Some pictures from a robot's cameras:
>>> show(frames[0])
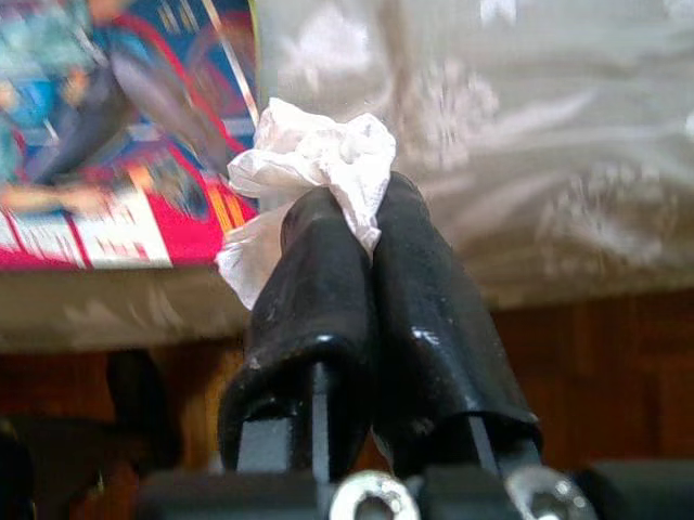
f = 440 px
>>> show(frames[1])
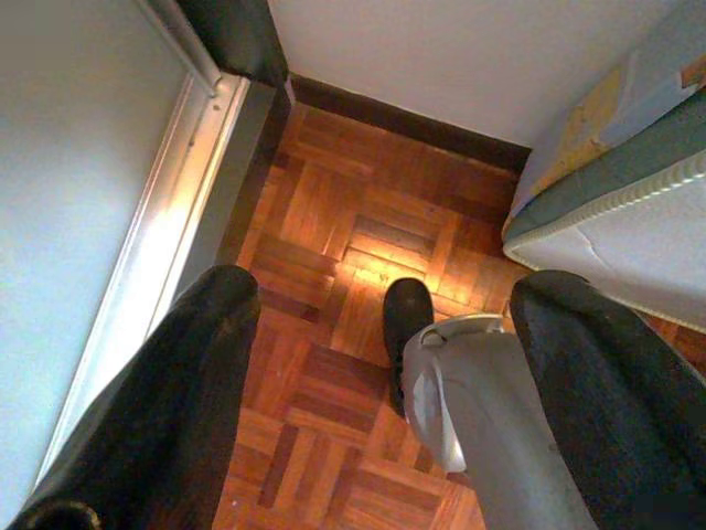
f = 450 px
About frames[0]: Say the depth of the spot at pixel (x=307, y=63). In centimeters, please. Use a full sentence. The camera is separated from the spot at pixel (x=307, y=63) by 24.9cm.
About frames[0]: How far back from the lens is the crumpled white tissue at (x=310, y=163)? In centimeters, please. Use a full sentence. The scene depth at the crumpled white tissue at (x=310, y=163) is 9.2cm.
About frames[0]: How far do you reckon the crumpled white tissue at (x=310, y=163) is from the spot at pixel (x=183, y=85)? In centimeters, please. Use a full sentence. From the crumpled white tissue at (x=310, y=163) to the spot at pixel (x=183, y=85) it is 17.7cm.
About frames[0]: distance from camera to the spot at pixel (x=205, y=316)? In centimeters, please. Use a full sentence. The camera sees the spot at pixel (x=205, y=316) at a depth of 27.9cm.
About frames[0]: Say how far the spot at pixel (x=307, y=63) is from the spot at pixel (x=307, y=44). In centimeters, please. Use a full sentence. The distance from the spot at pixel (x=307, y=63) to the spot at pixel (x=307, y=44) is 1.1cm.
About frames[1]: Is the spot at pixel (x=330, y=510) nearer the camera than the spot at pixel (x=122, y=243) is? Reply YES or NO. NO.
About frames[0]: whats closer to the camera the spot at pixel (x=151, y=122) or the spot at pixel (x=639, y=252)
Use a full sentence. Of the spot at pixel (x=151, y=122) and the spot at pixel (x=639, y=252), the one in front from the camera's view is the spot at pixel (x=151, y=122).
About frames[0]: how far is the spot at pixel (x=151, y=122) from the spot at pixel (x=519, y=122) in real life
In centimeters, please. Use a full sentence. From the spot at pixel (x=519, y=122) to the spot at pixel (x=151, y=122) it is 20.3cm.
